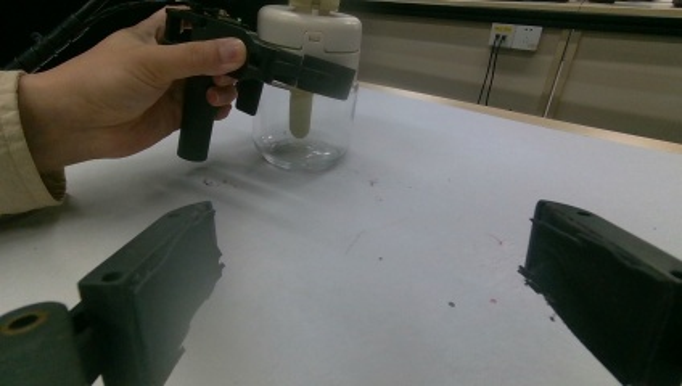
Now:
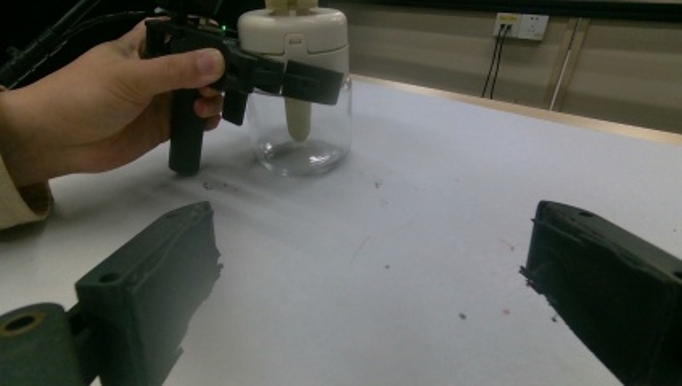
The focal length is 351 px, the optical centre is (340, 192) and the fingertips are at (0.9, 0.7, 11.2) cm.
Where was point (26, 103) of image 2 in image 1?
[49, 85]
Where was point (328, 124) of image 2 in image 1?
[327, 125]
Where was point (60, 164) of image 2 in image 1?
[82, 147]
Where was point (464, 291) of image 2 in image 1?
[453, 282]
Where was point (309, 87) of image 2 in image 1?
[324, 81]
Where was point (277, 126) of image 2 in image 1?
[279, 122]
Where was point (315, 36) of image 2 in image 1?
[333, 36]
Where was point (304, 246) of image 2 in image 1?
[304, 237]
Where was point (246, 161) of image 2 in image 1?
[251, 158]
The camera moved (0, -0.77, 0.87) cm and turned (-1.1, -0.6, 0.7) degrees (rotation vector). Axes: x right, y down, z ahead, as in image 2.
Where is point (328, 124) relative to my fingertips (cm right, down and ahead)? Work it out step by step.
Match in image 1: (327, 125)
Lens distortion: small
With the camera's turn undone = (327, 125) rotated by (1.1, 0.6, -0.7) degrees = (330, 118)
Disparity in y = 118 − 124 = -6 px, too small to triangulate
Estimated depth ≈ 26.4 cm
Right of the camera = (x − centre x) × depth / focal length = (328 − 340) × 26.4 / 351 = -0.9 cm
Down from the camera = (y − centre y) × depth / focal length = (124 − 192) × 26.4 / 351 = -5.1 cm
Offset = (right, down, depth) − fingertips = (-0.9, -5.1, 26.4) − (0.9, 0.7, 11.2) = (-1.8, -5.8, 15.2) cm
Is that point where the fingertips would close? no
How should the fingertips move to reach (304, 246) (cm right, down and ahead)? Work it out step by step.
Match in image 1: (304, 237)
Lens distortion: small
With the camera's turn undone = (304, 237) rotated by (1.1, 0.6, -0.7) degrees = (308, 231)
Disparity in y = 231 − 246 = -15 px
Pixels from centre = 231 − 192 = 39 px
Depth = (focal length × move down − pixels from centre × move ahead) / disparity = (351 × (-0.77) − 39 × 0.87) / (-15) = (-270.27 − 33.93) / (-15) = -304.2 / (-15) = 20.3 cm
Right of the camera = (x − centre x) × depth / focal length = (304 − 340) × 20.3 / 351 = -2.1 cm
Down from the camera = (y − centre y) × depth / focal length = (246 − 192) × 20.3 / 351 = 3.1 cm
Offset = (right, down, depth) − fingertips = (-2.1, 3.1, 20.3) − (0.9, 0.7, 11.2) = (-3.0, 2.4, 9.1) cm
Is that point where the fingertips would close? no
